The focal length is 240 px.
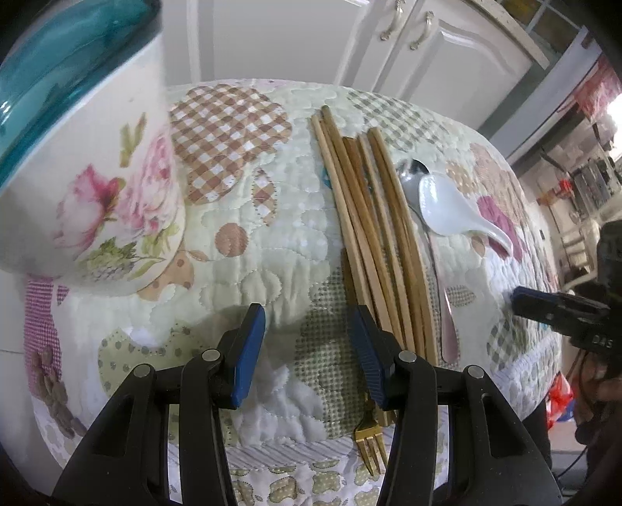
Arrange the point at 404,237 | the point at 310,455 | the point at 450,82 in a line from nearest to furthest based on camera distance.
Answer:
the point at 310,455
the point at 404,237
the point at 450,82

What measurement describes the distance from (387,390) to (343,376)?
0.206 feet

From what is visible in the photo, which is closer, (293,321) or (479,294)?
(293,321)

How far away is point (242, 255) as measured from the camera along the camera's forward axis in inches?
5.36

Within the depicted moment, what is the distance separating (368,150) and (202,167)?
0.13m

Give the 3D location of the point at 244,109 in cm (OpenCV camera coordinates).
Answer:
(-5.6, -12.8, 17.9)

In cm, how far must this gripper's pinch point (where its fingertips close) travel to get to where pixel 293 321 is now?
0.8

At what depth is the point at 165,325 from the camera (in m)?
0.11

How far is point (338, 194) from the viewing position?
0.16 meters

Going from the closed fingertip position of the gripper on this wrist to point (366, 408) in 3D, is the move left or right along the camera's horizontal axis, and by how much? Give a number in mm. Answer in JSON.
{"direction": "right", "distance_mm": 35}

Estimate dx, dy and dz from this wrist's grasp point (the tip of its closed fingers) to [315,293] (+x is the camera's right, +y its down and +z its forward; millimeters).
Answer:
(5, -12, 6)

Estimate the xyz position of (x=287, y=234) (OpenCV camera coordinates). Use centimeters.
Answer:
(-1.2, -1.3, 14.7)

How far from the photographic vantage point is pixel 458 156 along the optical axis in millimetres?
223

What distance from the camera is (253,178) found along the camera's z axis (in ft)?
0.51

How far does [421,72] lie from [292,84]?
0.40 m

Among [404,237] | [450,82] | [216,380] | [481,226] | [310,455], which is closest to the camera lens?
[216,380]

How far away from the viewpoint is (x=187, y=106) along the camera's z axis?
0.17m

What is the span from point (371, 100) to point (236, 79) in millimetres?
149

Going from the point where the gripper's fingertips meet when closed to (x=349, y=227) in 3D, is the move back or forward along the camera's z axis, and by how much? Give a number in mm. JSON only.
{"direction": "forward", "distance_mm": 19}

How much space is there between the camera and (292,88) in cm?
20.3

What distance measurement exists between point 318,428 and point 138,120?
0.522 ft

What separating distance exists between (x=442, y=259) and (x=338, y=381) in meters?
0.12

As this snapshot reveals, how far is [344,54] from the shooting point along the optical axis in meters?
0.34

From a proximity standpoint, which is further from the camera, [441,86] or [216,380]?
[441,86]

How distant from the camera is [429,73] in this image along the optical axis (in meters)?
0.38

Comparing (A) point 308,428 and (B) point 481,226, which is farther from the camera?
(B) point 481,226

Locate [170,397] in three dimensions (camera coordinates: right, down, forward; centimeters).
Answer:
(-4.7, 4.9, 6.1)
